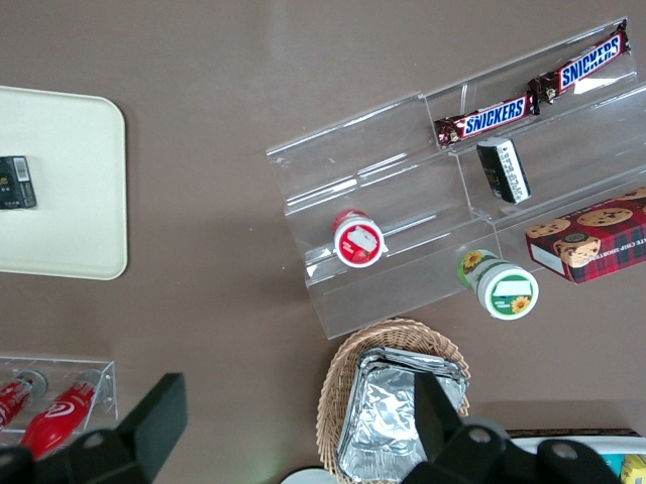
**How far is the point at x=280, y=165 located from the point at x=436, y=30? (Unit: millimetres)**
269 millimeters

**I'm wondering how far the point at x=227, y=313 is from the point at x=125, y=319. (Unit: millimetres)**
154 millimeters

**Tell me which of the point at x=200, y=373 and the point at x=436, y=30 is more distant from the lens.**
the point at x=200, y=373

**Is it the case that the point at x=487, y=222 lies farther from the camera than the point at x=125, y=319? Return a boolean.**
false

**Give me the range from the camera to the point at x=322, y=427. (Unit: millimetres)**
602 millimeters

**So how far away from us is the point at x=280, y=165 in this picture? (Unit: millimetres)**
555 millimeters

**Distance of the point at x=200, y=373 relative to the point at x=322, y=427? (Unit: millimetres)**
208 millimeters

